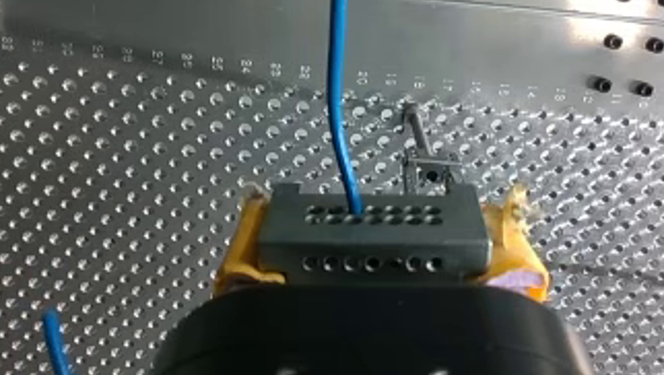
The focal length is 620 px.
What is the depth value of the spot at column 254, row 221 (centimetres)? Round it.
13
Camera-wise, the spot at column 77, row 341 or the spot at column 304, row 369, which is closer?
spot at column 304, row 369
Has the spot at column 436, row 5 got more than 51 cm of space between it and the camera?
no
